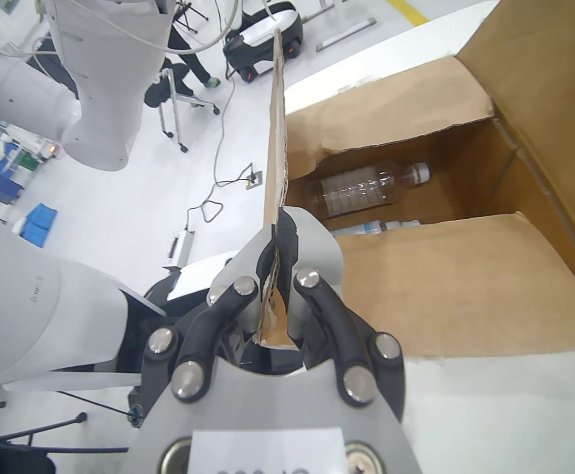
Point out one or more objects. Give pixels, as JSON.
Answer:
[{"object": "clear plastic bottle", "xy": [363, 188]}, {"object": "white bottle", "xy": [373, 226]}]

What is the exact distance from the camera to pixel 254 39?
166.2 centimetres

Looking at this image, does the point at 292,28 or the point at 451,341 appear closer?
the point at 451,341

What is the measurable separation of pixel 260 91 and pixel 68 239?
2.348 meters

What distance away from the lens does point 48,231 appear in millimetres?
2387

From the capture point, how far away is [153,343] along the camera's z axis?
0.067 metres

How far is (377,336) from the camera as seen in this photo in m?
0.073

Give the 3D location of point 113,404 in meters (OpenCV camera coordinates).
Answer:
(-0.947, 0.917, 1.179)

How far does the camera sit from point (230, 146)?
1.685 meters

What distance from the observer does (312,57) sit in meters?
1.710

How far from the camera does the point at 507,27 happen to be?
17.8 centimetres

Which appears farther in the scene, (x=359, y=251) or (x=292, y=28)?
(x=292, y=28)

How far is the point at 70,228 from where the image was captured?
2.207 m

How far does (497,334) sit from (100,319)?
0.564 metres

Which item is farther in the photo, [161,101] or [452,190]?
[161,101]

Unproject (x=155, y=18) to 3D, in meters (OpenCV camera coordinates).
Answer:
(-0.125, -0.206, 0.188)

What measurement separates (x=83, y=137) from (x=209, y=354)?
15.21 inches

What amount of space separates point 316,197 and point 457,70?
0.752 ft
